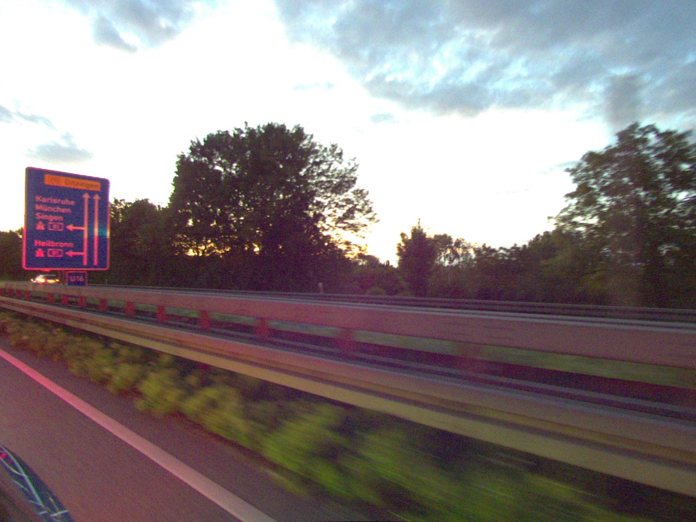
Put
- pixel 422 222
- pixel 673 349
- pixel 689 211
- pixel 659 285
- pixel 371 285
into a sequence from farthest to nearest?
pixel 371 285 → pixel 422 222 → pixel 689 211 → pixel 659 285 → pixel 673 349

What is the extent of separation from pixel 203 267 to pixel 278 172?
13.2 meters

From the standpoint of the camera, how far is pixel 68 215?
15.3 meters

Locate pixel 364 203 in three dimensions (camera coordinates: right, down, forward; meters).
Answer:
(1.16, -3.80, 29.55)

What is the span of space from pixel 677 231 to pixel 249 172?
25142 mm

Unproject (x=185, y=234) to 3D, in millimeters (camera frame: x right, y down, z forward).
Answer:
(-12633, -1998, 34533)

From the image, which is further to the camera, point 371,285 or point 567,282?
point 371,285

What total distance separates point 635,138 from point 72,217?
16.9 m

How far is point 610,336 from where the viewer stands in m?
11.7

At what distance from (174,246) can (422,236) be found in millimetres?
20222

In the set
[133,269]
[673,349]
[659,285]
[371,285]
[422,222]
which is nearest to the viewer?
[673,349]

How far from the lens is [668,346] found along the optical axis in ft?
31.9

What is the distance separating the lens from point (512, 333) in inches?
477

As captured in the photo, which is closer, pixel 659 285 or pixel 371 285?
pixel 659 285

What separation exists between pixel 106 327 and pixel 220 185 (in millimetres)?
26846

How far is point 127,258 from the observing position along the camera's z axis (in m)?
47.1

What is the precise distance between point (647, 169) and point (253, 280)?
85.6 feet

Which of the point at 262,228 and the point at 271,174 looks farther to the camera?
the point at 271,174

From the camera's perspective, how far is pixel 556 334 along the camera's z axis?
39.7 ft

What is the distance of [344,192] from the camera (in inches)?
1188

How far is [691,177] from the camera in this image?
24518mm

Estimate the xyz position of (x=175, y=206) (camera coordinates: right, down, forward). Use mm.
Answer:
(-12906, -3949, 33223)

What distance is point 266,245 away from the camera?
28418 millimetres
